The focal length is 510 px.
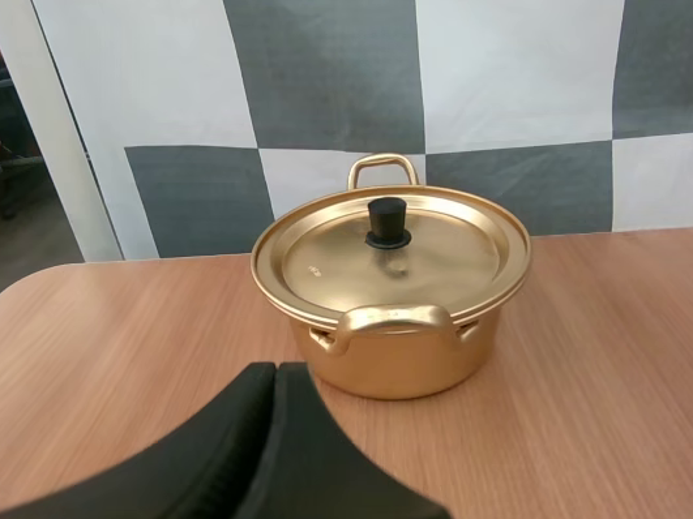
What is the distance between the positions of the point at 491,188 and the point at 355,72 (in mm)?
155

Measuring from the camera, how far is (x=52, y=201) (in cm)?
279.9

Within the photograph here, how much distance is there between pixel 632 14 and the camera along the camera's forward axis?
39.7 cm

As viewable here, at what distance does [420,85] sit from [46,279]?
388 millimetres

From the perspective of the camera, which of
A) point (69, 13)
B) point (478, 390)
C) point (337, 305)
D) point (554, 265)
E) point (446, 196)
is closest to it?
point (337, 305)

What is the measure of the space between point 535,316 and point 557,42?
0.23 metres

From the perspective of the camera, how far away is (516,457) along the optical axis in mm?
260

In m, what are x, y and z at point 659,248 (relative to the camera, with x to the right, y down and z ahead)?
(0.253, -0.009, 0.412)

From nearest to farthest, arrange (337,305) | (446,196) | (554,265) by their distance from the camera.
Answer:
(337,305) → (446,196) → (554,265)

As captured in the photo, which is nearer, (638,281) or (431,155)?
(638,281)

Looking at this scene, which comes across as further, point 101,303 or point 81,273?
point 81,273

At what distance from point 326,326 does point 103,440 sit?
158 millimetres

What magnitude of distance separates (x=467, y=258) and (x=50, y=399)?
0.29 metres

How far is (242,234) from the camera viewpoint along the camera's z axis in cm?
53.6

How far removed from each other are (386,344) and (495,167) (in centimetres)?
24.1

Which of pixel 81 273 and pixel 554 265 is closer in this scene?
pixel 554 265

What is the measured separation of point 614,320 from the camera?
34.3 centimetres

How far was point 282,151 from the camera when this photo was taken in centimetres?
47.3

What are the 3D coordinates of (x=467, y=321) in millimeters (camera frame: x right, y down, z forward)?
(60, 31, 254)

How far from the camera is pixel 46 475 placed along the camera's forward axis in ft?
0.92

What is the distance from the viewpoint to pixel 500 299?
26.1 centimetres

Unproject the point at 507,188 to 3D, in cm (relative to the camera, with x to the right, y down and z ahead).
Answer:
(14.0, -6.2, 44.5)

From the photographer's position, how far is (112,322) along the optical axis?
401 millimetres
